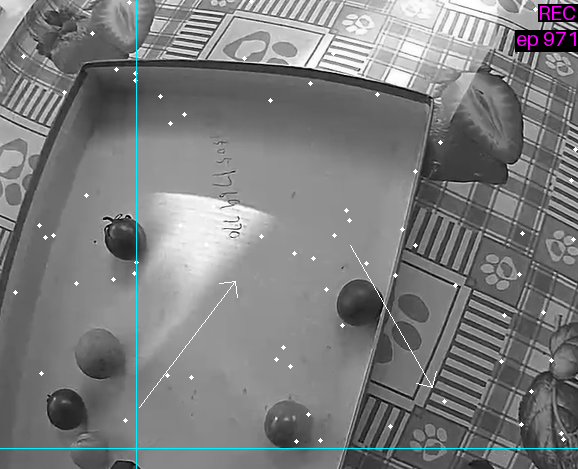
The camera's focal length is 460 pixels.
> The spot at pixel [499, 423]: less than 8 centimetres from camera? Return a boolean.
False
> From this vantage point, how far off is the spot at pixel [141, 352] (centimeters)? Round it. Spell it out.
Twenty-four centimetres
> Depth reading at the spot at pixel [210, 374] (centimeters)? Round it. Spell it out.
Twenty-three centimetres
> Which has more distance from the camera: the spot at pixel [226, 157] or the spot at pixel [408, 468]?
The spot at pixel [226, 157]
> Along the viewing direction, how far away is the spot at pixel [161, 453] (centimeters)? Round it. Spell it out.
Twenty-two centimetres
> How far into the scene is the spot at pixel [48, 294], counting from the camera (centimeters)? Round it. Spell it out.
Twenty-six centimetres
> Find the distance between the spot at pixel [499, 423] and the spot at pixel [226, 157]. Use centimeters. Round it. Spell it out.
Twenty centimetres
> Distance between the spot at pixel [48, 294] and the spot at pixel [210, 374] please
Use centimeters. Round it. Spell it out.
Twelve centimetres
